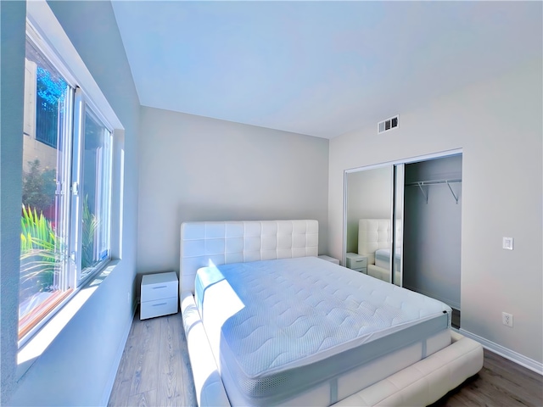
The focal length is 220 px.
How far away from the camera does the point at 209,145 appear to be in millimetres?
3420

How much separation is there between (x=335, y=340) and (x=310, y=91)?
100 inches

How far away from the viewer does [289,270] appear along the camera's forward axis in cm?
281

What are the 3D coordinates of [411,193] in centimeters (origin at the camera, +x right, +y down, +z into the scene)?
(248, -17, 389)

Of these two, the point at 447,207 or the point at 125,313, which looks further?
the point at 447,207

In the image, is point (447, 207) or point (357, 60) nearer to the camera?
point (357, 60)

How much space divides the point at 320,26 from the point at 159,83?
72.1 inches

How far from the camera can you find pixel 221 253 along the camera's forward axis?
10.3ft

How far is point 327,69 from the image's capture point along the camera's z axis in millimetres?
2191

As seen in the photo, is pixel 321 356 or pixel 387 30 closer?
pixel 321 356

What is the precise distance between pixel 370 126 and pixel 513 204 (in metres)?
2.08

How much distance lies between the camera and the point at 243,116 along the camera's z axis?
338 centimetres

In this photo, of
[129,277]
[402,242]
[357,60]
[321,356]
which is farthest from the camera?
[402,242]

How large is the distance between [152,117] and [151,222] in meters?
1.48

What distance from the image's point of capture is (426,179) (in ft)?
12.0

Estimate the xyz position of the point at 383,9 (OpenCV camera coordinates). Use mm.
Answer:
(770, -1339, 1518)

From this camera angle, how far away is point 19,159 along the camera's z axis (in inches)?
24.4

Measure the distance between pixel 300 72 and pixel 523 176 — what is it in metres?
2.33

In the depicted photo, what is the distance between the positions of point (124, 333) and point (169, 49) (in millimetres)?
2745

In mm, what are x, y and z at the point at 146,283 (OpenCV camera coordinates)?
(-1519, 973, 2668)

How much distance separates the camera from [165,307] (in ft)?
8.96

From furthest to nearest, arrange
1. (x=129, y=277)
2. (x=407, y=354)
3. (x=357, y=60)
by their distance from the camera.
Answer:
1. (x=129, y=277)
2. (x=357, y=60)
3. (x=407, y=354)

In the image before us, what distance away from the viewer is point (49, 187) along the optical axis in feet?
3.43
